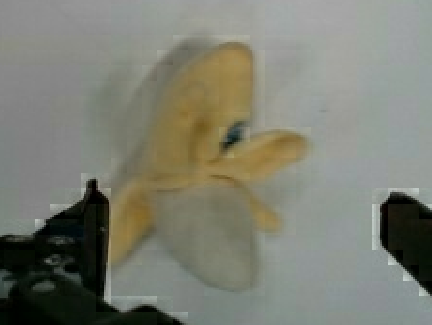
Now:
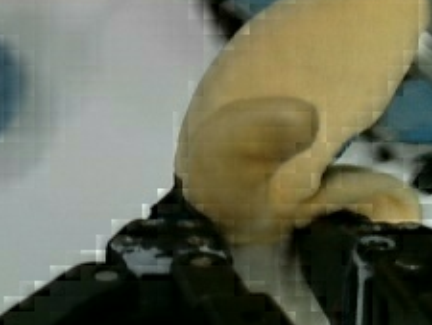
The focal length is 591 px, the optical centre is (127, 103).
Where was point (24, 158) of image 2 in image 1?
out of view
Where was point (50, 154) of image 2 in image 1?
out of view
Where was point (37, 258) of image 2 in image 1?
out of view
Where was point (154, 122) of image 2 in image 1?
out of view
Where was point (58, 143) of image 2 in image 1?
out of view
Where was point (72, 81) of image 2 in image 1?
out of view
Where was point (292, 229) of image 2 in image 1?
moved
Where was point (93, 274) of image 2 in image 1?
on the gripper
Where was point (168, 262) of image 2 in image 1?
on the gripper
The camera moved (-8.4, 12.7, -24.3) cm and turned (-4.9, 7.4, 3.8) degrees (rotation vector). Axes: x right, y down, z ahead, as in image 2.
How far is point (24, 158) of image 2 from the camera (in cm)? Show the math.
Match in image 1: out of view, so can't triangulate
Depth ≈ 53.2 cm
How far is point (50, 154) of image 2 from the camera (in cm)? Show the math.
Match in image 1: out of view, so can't triangulate
Depth ≈ 53.2 cm
